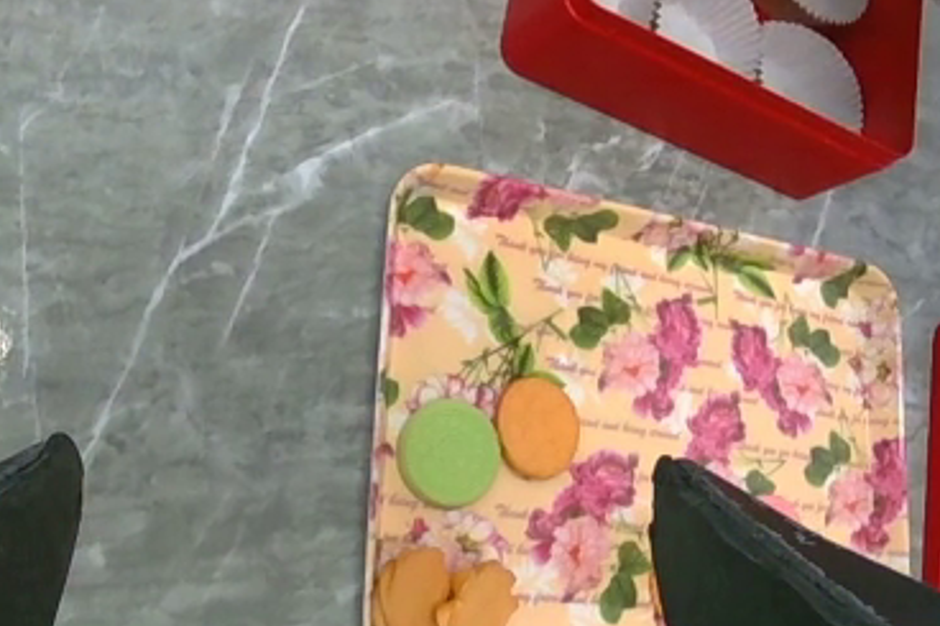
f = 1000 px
Question: right or left: to end up in the horizontal centre of the frame, which way does the floral tray seen at column 739, row 353 move?
Answer: left

Question: To place the floral tray seen at column 739, row 353 at the red box seen at column 568, row 42, which direction across the image would it travel, left or right?
Answer: left

Question: How should the gripper move sideways to get away from the green cookie: to the left or to the right?
Answer: left

